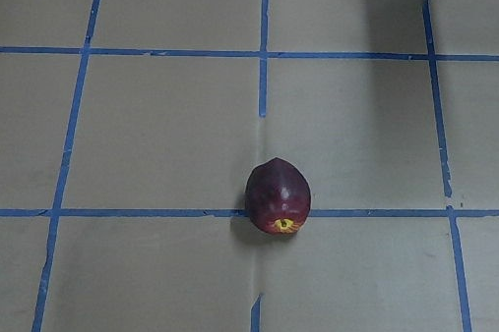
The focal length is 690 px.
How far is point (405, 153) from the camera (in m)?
0.905
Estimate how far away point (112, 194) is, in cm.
85.9
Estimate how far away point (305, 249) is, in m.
0.831
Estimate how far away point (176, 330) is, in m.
0.776
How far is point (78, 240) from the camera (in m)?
0.827
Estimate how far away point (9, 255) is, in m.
0.809
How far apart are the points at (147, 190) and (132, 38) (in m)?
0.238
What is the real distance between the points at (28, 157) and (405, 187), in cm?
48.2
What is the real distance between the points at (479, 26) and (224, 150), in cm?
42.0
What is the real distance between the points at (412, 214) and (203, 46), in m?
0.376
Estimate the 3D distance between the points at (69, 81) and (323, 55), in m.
0.352
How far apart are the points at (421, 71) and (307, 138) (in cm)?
19.6
